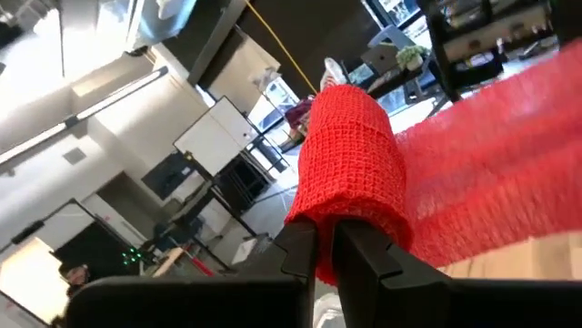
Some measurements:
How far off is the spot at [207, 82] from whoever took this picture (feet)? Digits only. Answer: 14.7
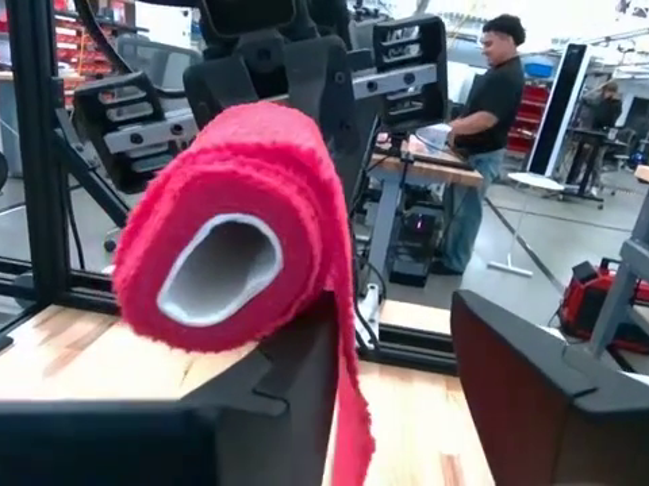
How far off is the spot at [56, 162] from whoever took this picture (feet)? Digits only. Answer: 1.8
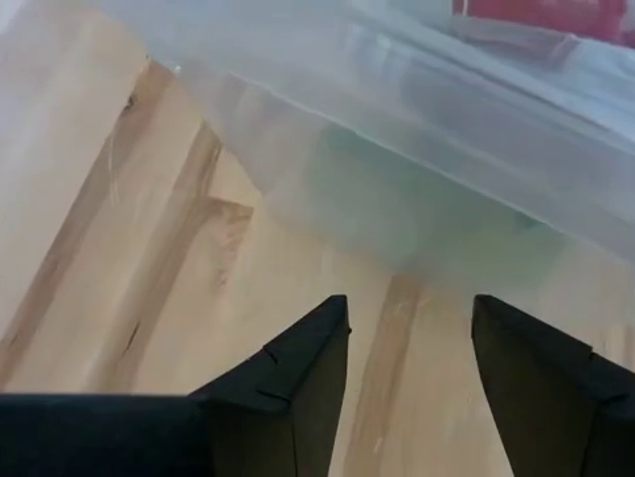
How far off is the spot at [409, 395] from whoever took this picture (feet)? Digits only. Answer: 0.6
